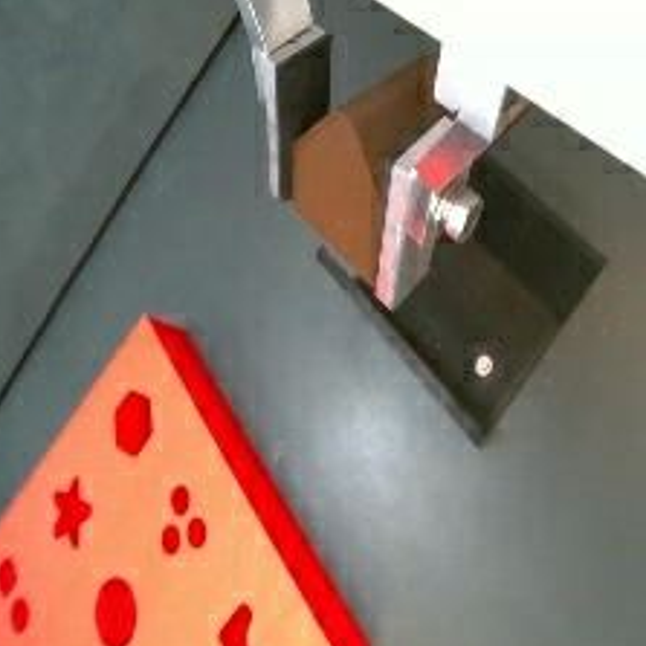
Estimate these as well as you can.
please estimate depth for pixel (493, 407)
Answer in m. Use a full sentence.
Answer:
From the viewpoint of this photo, pixel (493, 407) is 0.286 metres away.
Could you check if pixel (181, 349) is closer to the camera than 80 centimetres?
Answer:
Yes
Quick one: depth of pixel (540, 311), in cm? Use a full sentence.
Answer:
Along the camera's viewing axis, pixel (540, 311) is 28.6 centimetres out.
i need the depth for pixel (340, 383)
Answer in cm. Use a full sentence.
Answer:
Seen from the camera, pixel (340, 383) lies at a depth of 32.7 centimetres.
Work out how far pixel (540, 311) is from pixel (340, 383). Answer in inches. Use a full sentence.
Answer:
distance from pixel (540, 311) to pixel (340, 383) is roughly 5.4 inches
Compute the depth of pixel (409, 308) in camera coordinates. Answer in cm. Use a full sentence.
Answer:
Pixel (409, 308) has a depth from the camera of 31.2 centimetres.
